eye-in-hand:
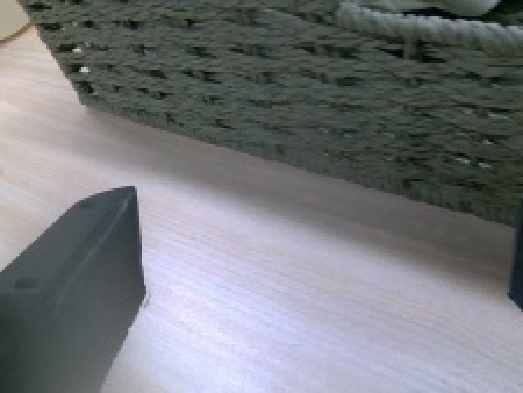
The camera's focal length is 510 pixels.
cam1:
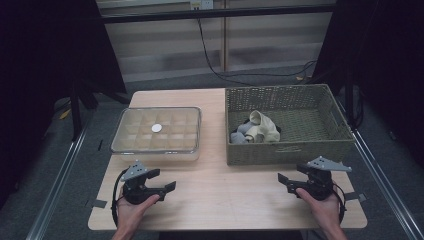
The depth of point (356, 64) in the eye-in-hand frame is 146 mm.
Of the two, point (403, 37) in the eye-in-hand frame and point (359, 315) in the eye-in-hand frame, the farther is point (359, 315) in the eye-in-hand frame.
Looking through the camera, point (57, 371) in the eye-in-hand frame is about 70 mm away.
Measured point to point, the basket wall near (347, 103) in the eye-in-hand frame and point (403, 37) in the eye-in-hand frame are 32 mm apart.
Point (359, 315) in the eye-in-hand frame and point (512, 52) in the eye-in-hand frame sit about 87 mm from each other.
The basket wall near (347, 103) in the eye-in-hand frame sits 160 mm from the camera.
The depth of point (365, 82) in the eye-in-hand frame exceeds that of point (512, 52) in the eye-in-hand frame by 31 mm.
